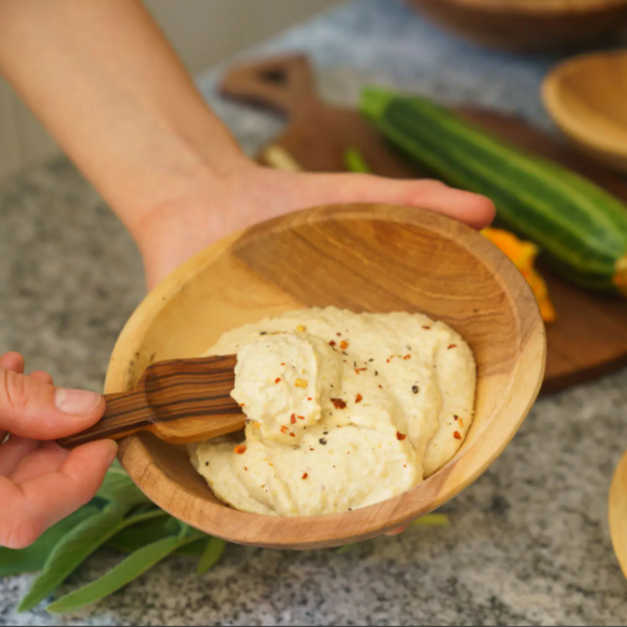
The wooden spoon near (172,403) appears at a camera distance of 433 mm.
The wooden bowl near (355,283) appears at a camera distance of 484 mm.
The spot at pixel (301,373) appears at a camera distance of 429 mm.
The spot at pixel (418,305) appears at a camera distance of 477 mm.
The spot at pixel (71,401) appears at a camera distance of 418 mm.
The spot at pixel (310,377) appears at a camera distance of 430 mm.
